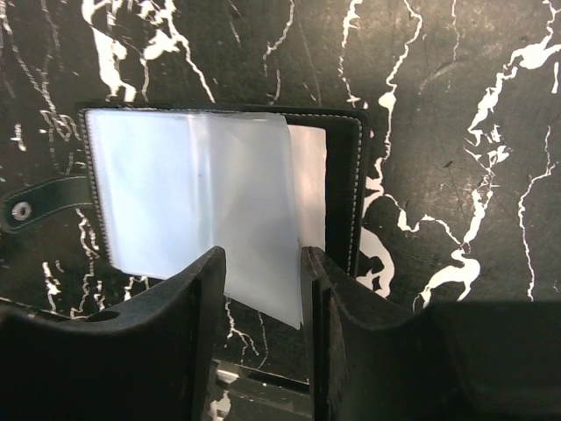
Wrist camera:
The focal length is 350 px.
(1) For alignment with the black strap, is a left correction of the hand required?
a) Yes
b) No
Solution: a
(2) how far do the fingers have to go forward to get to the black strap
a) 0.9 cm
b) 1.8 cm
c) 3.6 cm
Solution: c
